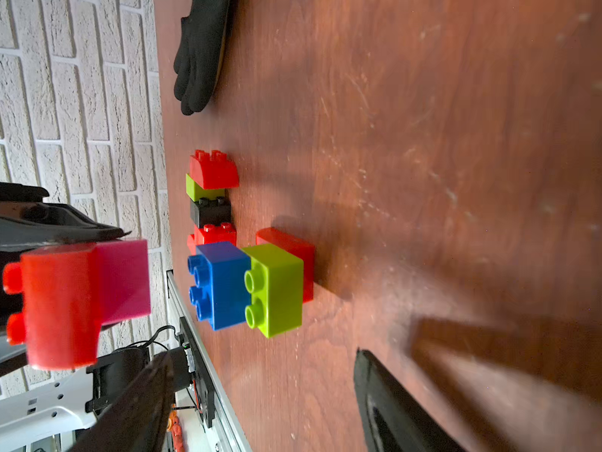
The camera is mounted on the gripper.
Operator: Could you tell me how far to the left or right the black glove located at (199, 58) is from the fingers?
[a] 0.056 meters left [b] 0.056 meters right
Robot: a
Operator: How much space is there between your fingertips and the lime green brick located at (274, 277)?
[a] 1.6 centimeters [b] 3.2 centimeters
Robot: b
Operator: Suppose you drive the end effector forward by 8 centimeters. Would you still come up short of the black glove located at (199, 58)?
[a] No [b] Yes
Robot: b
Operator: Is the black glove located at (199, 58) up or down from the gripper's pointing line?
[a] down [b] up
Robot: b
